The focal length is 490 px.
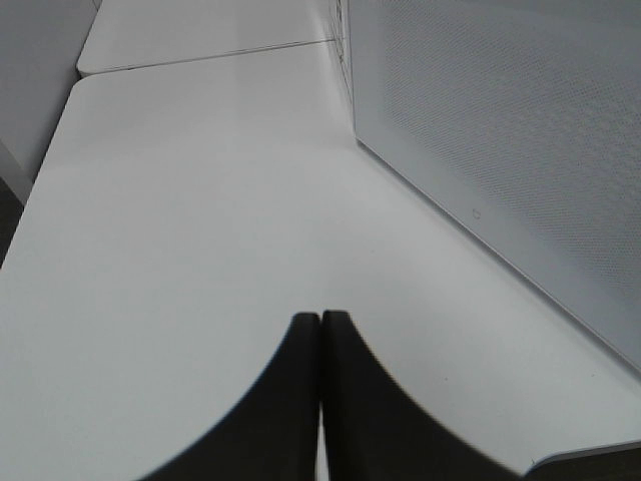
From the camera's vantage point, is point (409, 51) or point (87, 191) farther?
point (87, 191)

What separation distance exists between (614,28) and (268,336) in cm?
31.0

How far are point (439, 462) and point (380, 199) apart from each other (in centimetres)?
43.8

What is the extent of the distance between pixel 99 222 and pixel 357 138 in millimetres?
287

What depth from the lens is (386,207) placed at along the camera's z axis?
48.6 cm

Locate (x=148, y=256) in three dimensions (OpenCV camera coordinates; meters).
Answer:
(-0.162, 0.036, 0.473)

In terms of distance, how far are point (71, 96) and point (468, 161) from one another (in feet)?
1.773

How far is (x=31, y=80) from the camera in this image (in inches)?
23.53

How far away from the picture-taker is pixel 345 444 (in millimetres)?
67

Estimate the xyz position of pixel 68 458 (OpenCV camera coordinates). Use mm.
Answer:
(-178, 171, 356)

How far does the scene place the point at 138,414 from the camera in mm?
372

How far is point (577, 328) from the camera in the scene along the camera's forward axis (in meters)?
0.386

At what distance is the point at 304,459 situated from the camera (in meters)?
0.063

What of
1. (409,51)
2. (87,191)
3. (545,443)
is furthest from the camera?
(87,191)

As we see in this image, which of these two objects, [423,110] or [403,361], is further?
[423,110]

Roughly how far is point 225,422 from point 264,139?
1.698 ft

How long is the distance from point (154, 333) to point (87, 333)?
59 millimetres

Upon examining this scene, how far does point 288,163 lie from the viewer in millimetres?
542

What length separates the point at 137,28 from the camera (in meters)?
0.777

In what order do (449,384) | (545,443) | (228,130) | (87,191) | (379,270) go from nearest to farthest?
(545,443), (449,384), (379,270), (87,191), (228,130)

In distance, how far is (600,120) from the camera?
0.913ft

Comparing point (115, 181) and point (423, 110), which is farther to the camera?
point (115, 181)

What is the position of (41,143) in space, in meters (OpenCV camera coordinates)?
(-0.333, -0.090, 0.600)
